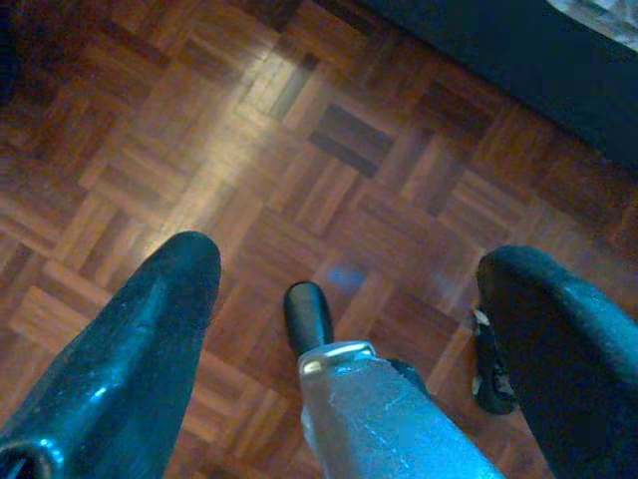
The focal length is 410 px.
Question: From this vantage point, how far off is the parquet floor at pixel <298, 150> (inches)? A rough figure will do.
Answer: 26

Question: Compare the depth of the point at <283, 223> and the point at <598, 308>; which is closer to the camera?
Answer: point at <598, 308>

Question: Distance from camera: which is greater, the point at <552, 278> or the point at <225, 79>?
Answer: point at <225, 79>

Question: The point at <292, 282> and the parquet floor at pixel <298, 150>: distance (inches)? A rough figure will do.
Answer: 9

